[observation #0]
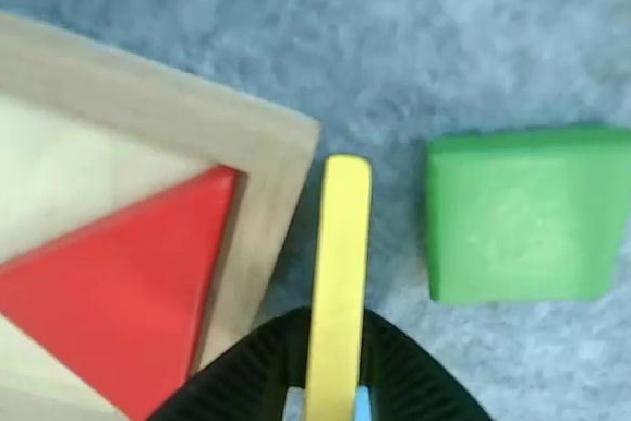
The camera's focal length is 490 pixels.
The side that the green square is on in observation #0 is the right.
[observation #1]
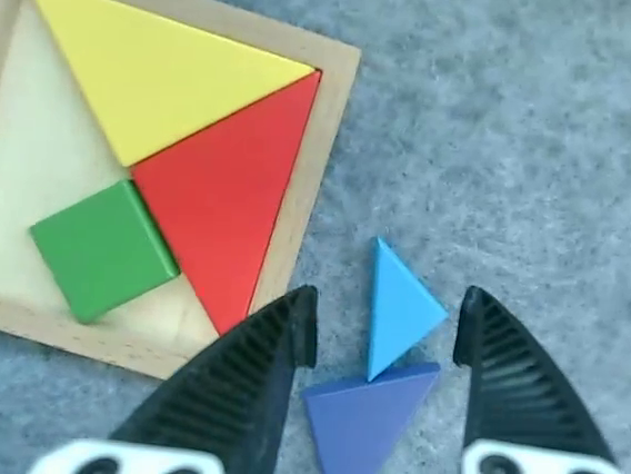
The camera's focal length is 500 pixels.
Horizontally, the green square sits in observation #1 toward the left.
